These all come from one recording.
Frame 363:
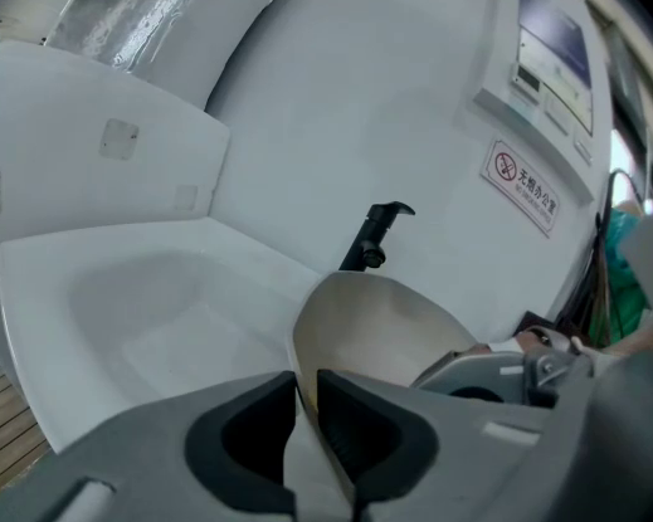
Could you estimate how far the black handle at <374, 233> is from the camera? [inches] 11.5
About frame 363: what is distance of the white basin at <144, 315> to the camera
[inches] 7.6
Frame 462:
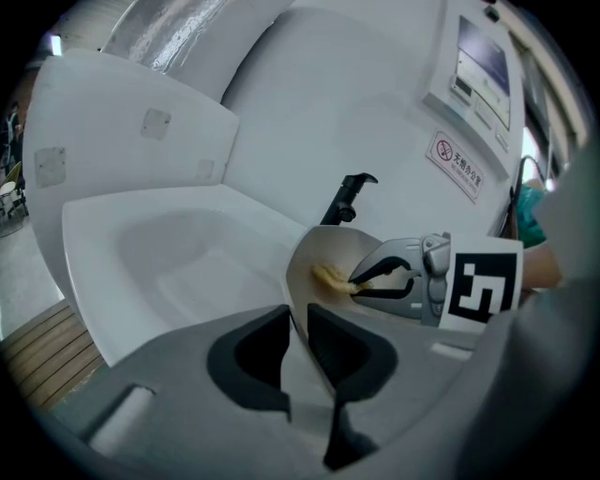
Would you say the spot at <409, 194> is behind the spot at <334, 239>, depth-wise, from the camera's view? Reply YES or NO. YES.
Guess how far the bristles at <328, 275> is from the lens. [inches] 8.4
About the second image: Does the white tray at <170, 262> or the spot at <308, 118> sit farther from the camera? spot at <308, 118>
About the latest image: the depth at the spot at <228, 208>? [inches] 12.0
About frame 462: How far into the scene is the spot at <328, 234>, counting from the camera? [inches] 8.9
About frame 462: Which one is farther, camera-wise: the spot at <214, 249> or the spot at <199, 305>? spot at <214, 249>
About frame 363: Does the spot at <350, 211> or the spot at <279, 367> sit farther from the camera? spot at <350, 211>
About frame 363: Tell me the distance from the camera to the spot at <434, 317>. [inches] 10.6
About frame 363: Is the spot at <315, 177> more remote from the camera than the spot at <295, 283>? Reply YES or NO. YES.
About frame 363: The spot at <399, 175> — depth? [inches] 14.6
